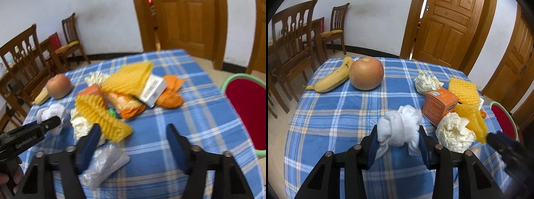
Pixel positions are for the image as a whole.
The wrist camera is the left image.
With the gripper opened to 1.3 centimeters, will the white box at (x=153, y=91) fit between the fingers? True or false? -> false
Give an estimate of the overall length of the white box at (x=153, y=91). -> 5.3 centimeters
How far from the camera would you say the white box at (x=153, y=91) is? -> 18.5 centimeters
